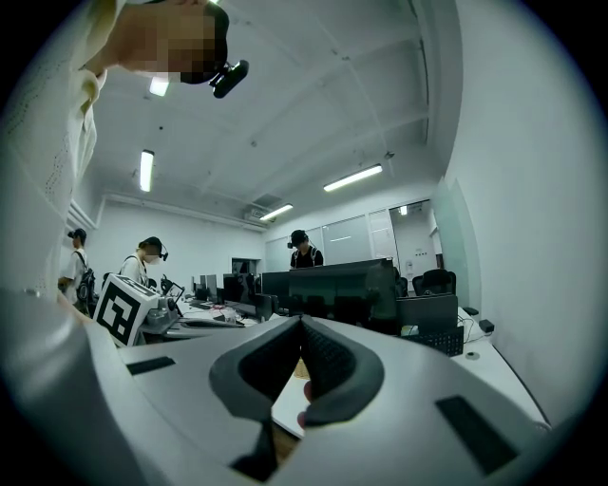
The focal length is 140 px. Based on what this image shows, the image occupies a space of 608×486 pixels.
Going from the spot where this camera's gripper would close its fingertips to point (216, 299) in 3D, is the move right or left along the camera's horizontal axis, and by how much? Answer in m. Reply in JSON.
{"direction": "left", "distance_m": 1.246}

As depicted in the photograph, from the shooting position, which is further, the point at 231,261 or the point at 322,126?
the point at 231,261

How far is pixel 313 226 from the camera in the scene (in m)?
3.823

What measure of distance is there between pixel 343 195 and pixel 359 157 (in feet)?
3.201

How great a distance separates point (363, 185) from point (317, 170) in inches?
45.16

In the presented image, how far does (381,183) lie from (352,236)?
4.527ft

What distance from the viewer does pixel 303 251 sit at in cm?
180.6

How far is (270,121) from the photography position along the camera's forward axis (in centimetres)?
187.6

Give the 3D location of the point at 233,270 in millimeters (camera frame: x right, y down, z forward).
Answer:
(-2338, 843, 4349)

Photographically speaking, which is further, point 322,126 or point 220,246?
point 220,246

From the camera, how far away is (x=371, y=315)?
57.1cm

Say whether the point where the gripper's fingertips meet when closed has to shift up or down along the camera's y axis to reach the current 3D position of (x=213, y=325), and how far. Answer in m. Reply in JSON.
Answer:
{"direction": "down", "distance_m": 0.072}

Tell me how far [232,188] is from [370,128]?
3460 mm

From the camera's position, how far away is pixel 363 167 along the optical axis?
116.21 inches

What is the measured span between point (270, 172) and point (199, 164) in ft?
5.192

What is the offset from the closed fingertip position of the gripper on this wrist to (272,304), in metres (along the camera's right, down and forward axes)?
(-0.268, 0.454, 1.032)

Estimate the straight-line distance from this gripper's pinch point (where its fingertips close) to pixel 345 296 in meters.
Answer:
0.632

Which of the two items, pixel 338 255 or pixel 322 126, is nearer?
pixel 322 126

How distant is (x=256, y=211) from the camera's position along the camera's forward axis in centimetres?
424.8

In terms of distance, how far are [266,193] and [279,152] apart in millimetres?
1241

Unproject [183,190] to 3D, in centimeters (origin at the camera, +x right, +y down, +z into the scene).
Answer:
(-321.4, -143.8, 299.8)

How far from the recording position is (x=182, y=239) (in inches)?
122.21

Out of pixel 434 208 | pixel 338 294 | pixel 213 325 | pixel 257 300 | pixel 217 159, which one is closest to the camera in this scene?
pixel 213 325

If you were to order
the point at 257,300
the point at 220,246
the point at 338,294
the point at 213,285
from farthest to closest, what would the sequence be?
the point at 220,246 > the point at 213,285 > the point at 257,300 > the point at 338,294

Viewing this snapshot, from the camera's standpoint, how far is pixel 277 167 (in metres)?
3.012

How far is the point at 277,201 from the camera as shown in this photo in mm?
4454

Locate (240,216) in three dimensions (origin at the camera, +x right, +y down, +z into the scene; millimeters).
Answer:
(-2095, -899, 4409)
